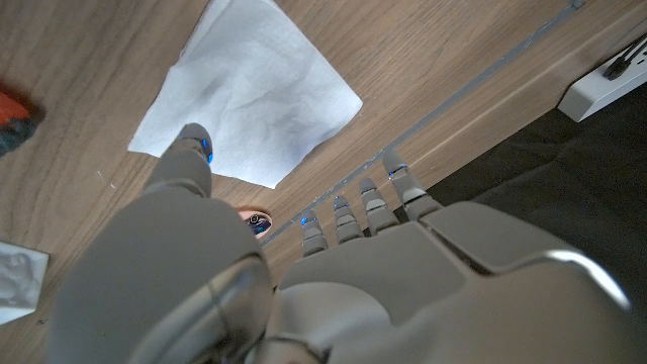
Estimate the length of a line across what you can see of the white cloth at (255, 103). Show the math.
Physical size: about 14.4 cm
Edges: (214, 172), (300, 30)
Apparent size = sqrt((300 - 214)^2 + (172 - 30)^2) = 166 px
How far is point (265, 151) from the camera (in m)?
0.23
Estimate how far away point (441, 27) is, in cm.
20.0
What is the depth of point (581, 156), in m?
0.39
